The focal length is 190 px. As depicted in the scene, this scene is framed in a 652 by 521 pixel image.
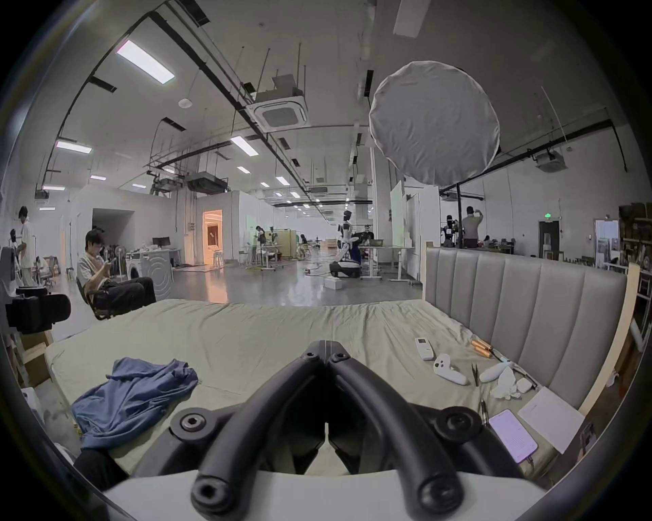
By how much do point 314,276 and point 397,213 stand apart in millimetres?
2516

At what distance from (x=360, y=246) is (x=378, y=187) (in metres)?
2.719

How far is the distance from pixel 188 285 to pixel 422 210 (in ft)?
17.108

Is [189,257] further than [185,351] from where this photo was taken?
Yes

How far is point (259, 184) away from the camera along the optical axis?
7.684m

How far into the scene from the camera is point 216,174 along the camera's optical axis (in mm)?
6467

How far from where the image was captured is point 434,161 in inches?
40.02

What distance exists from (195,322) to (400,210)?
4.226 m

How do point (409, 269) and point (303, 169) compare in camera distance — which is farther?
point (303, 169)

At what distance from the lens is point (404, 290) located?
3179 mm

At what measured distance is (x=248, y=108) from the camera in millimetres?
2500

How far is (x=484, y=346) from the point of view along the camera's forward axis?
1.688 ft

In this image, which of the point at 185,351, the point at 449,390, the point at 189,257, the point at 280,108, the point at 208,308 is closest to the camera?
the point at 449,390

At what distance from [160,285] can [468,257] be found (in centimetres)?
340.3

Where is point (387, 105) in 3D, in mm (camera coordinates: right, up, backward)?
(378, 955, -898)

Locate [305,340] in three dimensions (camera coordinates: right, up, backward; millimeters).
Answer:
(-84, -327, -743)

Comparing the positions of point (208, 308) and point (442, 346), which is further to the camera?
point (208, 308)

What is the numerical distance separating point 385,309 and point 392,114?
47.33 inches

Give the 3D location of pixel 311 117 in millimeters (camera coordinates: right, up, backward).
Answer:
(-494, 4815, -5332)

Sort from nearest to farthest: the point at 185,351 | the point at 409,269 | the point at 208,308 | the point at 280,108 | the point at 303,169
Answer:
the point at 185,351 < the point at 208,308 < the point at 280,108 < the point at 409,269 < the point at 303,169

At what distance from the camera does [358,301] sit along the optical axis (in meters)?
2.753

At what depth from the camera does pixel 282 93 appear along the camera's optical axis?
7.943 ft

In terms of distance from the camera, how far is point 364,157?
6.802 meters
